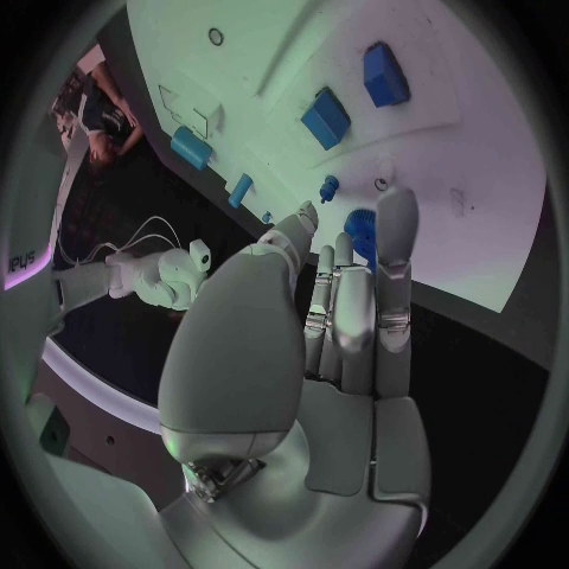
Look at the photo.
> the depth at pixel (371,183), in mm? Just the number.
101
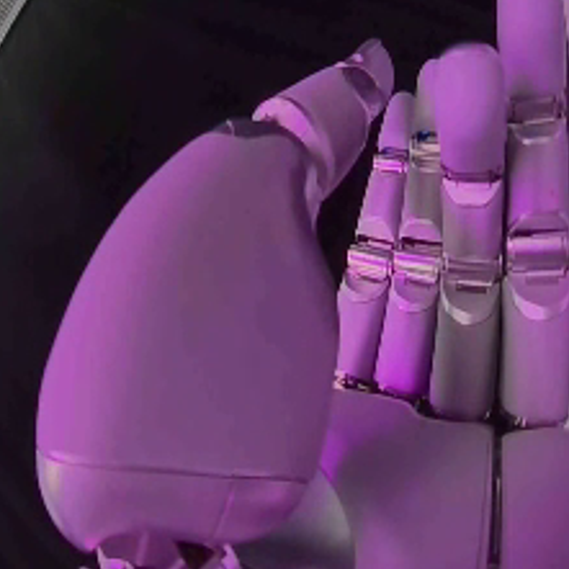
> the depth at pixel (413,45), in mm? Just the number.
674
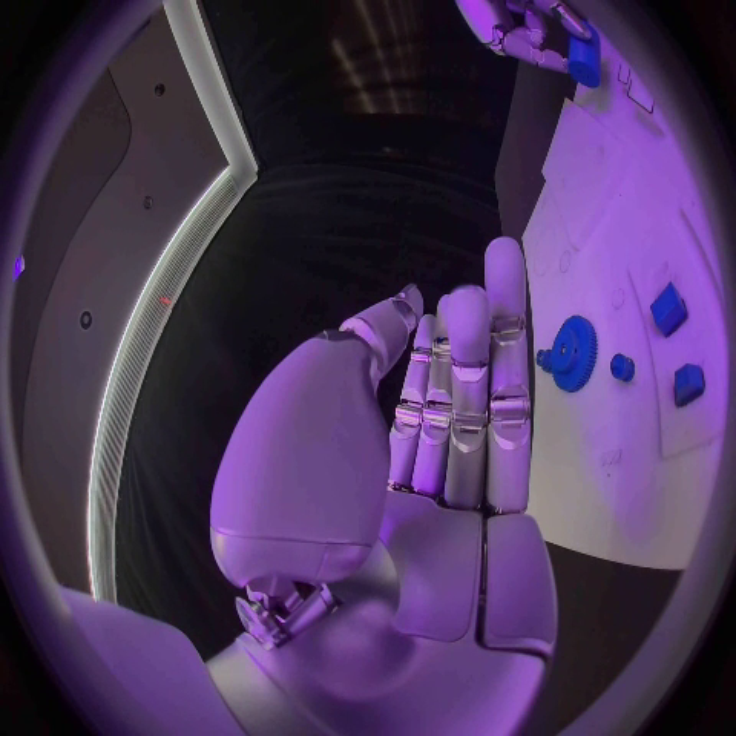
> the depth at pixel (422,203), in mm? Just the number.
901
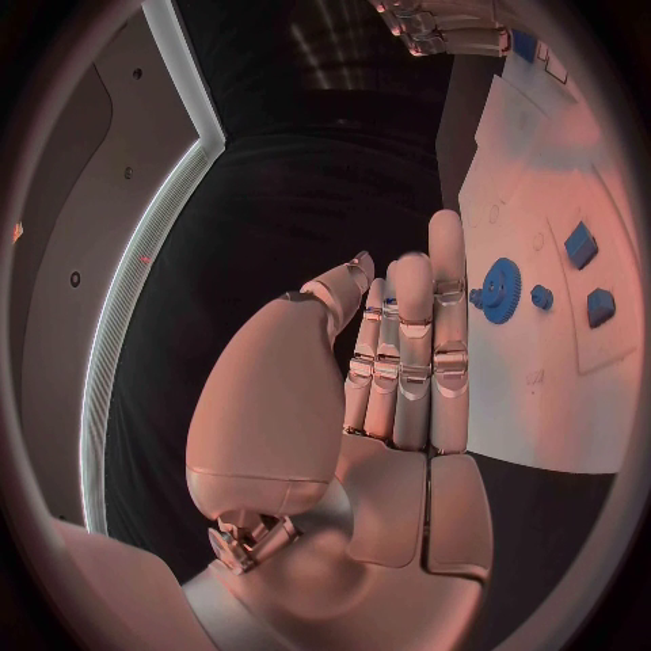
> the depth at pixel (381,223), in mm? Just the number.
764
